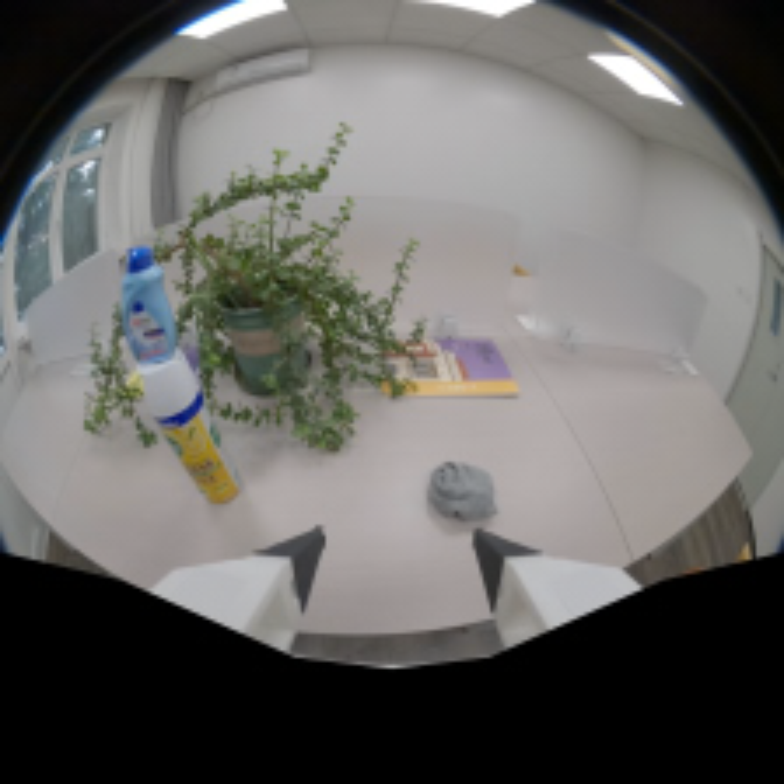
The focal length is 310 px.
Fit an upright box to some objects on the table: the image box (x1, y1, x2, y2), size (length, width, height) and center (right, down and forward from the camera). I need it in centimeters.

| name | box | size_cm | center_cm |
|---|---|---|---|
| gray cloth | [427, 462, 497, 522] | [7.7, 7.1, 4.6] | [8.1, 12.8, 35.6] |

